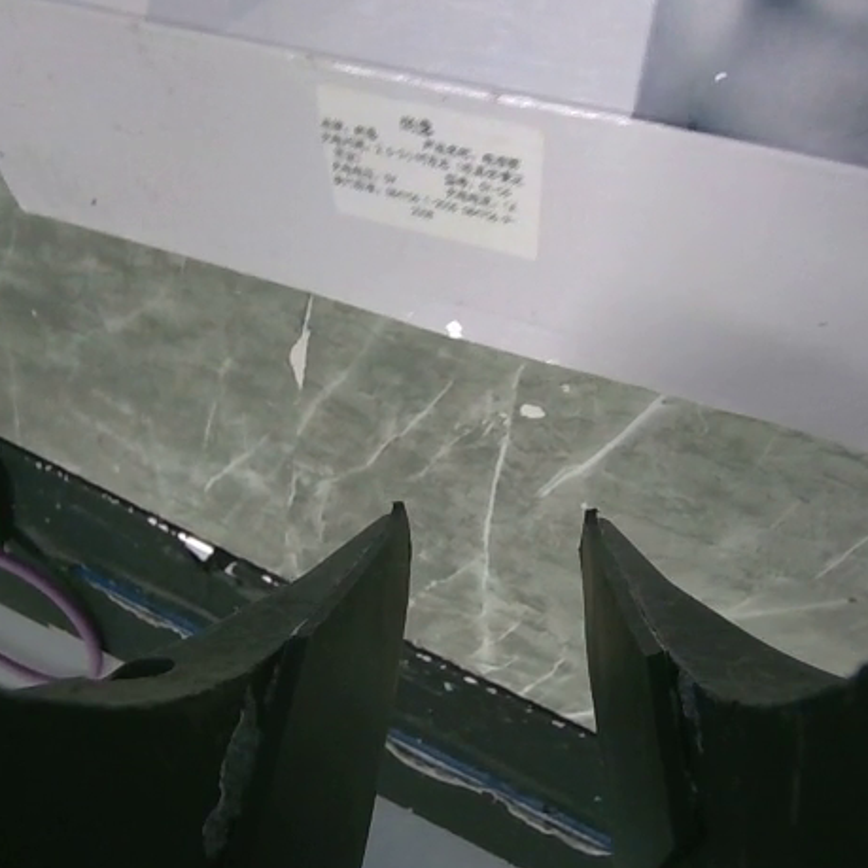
| range to the box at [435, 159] from gripper tips | 8cm |
